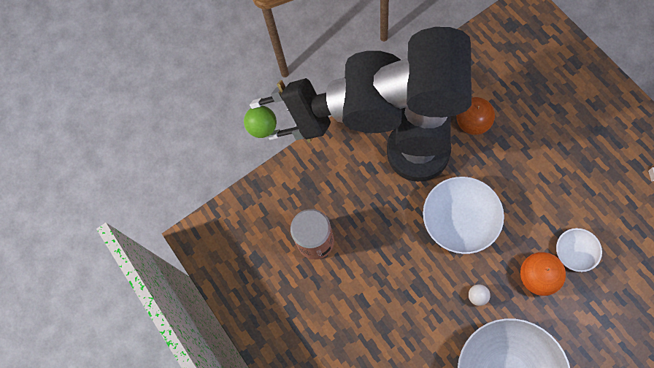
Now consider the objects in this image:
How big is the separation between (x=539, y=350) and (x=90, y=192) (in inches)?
64.29

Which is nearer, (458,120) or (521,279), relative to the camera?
(521,279)

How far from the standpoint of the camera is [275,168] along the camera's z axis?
135.1 cm

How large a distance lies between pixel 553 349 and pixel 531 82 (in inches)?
21.59

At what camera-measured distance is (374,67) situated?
105.9 cm

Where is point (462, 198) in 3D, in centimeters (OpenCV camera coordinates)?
(26.9, 3.0, 129.5)

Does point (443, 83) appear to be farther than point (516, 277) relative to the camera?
No

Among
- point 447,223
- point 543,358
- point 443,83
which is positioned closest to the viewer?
point 443,83

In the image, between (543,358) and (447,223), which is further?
(447,223)

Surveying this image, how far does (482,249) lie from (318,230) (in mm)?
310

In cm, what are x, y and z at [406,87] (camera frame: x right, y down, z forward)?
(12.3, -14.9, 101.2)

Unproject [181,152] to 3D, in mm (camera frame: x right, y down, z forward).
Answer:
(-507, -108, 2271)

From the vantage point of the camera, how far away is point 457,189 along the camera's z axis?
1290 millimetres

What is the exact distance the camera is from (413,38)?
3.298 ft

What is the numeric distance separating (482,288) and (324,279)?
0.299 m

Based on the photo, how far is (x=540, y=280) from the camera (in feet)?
3.846

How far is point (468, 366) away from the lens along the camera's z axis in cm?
118.0

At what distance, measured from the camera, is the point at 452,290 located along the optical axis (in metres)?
1.246

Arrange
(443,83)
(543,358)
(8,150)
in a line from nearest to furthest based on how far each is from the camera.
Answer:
(443,83) → (543,358) → (8,150)

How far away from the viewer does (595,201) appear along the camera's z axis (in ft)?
4.198

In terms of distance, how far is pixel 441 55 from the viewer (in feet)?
3.173

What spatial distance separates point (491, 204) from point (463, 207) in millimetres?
54

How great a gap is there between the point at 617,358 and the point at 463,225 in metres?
0.366
